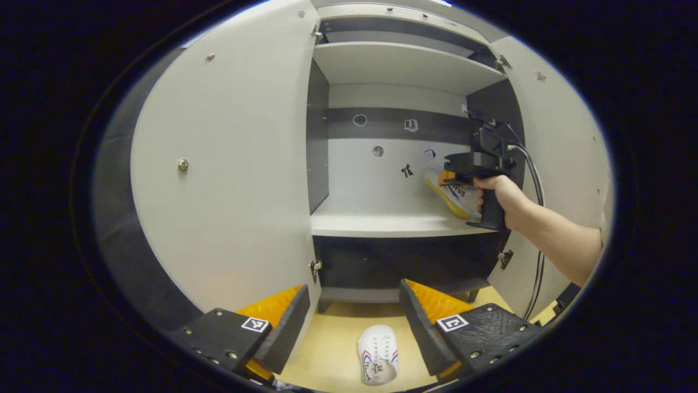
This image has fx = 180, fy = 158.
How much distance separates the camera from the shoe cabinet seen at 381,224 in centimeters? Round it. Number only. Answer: 35
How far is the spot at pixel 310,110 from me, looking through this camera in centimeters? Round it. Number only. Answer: 31
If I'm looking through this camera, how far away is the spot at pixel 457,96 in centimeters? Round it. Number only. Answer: 40
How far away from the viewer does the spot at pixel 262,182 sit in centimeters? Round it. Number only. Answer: 17
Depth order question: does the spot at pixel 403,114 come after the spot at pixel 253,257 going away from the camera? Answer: Yes
